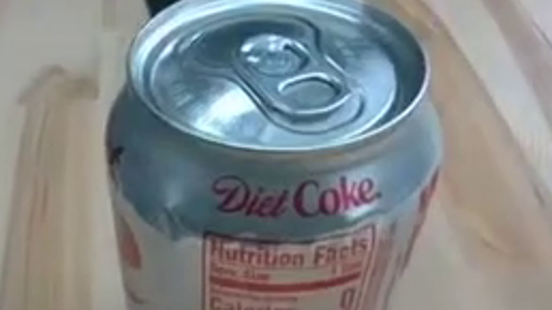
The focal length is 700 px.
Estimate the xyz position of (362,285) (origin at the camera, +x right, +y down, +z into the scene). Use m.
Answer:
(0.016, 0.024, 0.133)

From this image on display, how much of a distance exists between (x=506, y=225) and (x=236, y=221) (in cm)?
18.2

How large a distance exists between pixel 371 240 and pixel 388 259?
1.0 cm

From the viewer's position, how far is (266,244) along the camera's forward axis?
119 millimetres

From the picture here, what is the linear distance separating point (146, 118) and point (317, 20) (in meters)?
0.042

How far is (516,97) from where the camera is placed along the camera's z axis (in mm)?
337

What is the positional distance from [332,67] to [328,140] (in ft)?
0.065

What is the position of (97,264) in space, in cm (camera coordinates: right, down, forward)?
(-6.5, 4.0, 24.6)

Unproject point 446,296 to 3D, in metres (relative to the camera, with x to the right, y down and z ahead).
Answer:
(0.057, 0.049, 0.247)

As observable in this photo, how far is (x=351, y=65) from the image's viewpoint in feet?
0.440

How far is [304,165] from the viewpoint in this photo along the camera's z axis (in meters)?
0.116

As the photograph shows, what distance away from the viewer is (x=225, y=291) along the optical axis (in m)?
0.125

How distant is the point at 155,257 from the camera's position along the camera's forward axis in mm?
126

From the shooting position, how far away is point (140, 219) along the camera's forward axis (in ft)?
0.406

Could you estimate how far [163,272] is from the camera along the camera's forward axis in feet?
0.417

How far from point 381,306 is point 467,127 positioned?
0.617 ft

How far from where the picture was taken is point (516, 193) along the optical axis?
289mm

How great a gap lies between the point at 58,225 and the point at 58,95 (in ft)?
0.287
